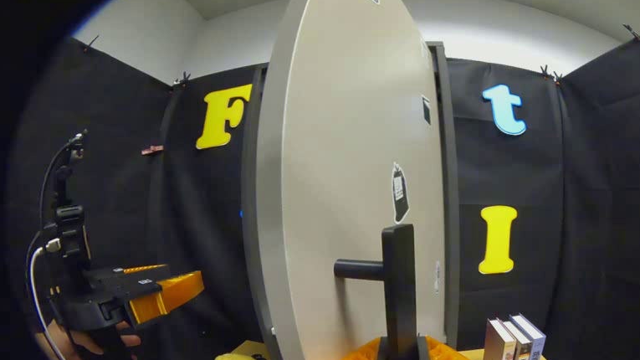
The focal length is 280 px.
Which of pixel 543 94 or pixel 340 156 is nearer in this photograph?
pixel 340 156

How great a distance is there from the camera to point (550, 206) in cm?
81.7

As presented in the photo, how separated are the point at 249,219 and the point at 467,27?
57.67 inches

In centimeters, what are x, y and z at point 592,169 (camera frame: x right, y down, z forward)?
(103.1, -10.4, 63.7)

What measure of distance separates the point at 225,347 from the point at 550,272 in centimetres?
144.8

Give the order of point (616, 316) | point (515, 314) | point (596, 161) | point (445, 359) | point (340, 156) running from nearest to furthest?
point (445, 359)
point (340, 156)
point (616, 316)
point (596, 161)
point (515, 314)

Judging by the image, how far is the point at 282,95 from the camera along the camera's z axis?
0.125 metres

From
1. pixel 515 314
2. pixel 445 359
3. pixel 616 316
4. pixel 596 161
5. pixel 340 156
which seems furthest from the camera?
pixel 515 314

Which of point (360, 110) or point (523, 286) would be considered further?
point (523, 286)

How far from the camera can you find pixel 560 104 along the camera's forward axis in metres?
0.858

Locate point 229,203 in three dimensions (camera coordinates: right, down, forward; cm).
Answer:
(-33.0, 8.1, 92.6)

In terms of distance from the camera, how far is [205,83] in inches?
40.30

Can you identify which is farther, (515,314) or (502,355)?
(515,314)

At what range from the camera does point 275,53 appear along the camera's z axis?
0.135m

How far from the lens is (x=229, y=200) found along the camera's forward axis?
0.927 meters

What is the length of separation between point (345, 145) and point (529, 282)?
1.171m

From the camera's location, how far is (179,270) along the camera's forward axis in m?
0.872

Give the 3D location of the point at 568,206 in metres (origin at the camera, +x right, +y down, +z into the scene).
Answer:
(1.039, 0.088, 0.768)

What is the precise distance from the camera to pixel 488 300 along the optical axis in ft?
2.705

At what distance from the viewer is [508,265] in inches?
32.60

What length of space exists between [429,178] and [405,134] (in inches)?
3.77

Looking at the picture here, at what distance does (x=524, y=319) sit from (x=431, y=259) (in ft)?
1.682

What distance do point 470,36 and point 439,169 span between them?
3.994 feet
